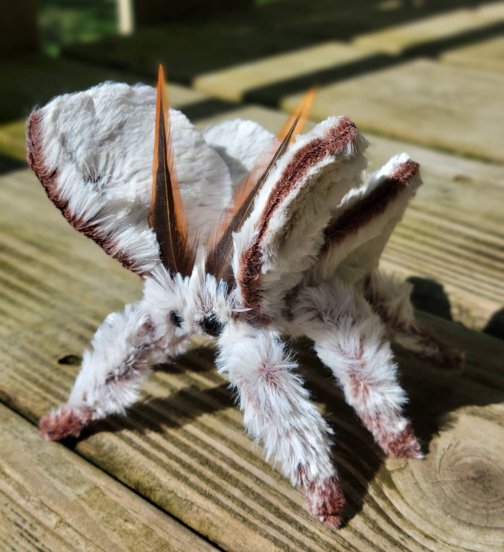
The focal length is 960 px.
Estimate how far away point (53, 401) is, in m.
0.365
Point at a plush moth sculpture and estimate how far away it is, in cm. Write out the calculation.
Pixel: (239, 265)
Opposite edges: (60, 96), (421, 454)
Size in pixels = sqrt((421 - 60)**2 + (454 - 96)**2) = 508 px
Real size ~ 17.2 cm
Depth = focal length * real size / size in pixels = 960 * 17.2 / 508 = 32.5 cm
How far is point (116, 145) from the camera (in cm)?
32.2
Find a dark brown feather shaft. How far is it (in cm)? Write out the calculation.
Pixel: (168, 198)
Opposite edges: (160, 66), (176, 271)
Size in pixels = sqrt((176 - 160)**2 + (271 - 66)**2) = 206 px
Real size ~ 6.9 cm
Depth = focal length * real size / size in pixels = 960 * 6.9 / 206 = 32.2 cm
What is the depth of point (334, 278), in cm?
34.0
